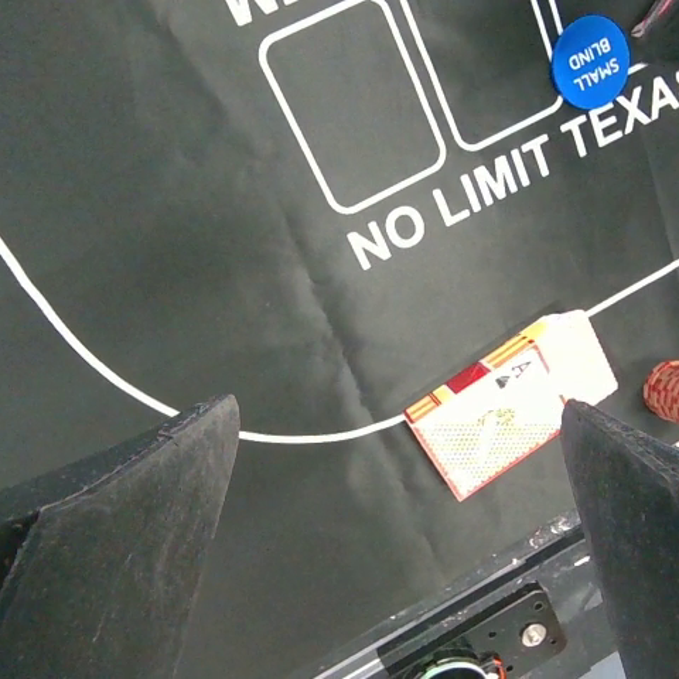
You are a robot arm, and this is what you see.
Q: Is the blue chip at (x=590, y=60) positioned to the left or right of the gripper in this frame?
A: Right.
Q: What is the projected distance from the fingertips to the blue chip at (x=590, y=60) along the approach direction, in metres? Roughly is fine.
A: Around 0.24m.
